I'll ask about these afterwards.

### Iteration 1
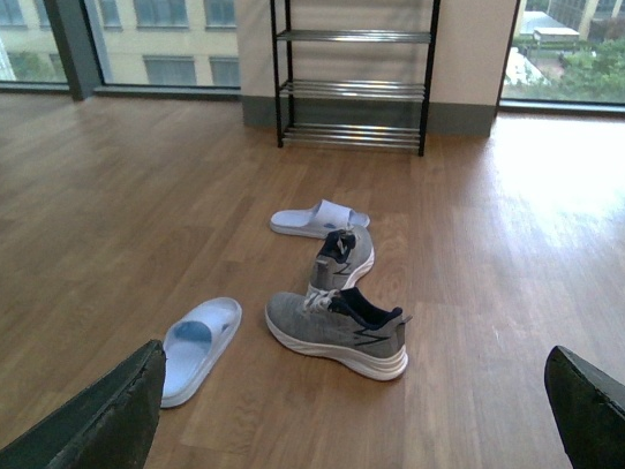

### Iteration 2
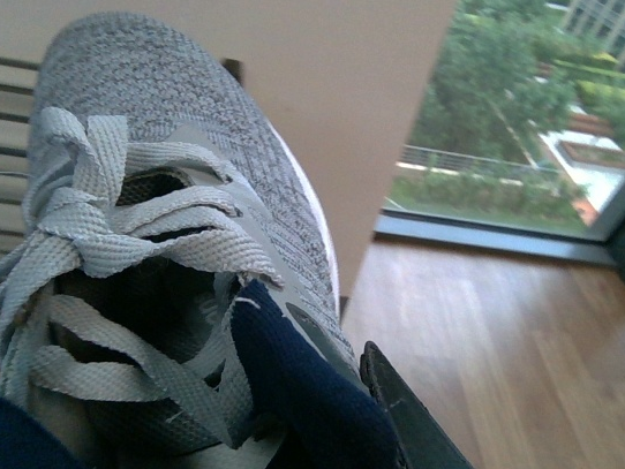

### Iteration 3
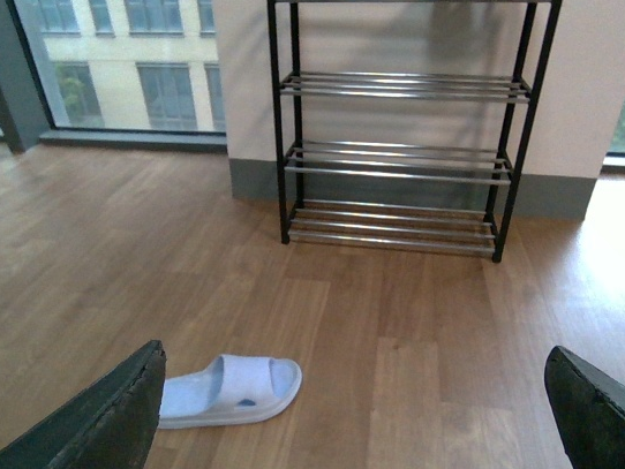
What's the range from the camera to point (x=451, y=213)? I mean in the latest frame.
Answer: Approximately 1.262 m

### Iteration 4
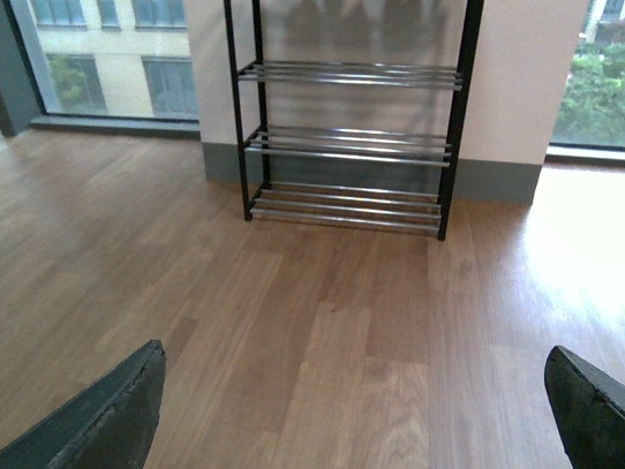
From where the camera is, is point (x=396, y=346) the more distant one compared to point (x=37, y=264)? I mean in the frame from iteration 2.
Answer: Yes
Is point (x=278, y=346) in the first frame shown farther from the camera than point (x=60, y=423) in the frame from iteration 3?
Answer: Yes
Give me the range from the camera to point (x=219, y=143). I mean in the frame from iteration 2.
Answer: Approximately 0.143 m
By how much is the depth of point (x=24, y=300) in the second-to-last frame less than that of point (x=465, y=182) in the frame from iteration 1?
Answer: 0.481 m
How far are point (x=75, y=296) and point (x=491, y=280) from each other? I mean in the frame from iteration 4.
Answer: Approximately 0.863 m
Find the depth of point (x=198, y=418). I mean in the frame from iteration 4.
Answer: Approximately 0.677 m
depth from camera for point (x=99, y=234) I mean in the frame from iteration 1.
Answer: Approximately 1.142 m
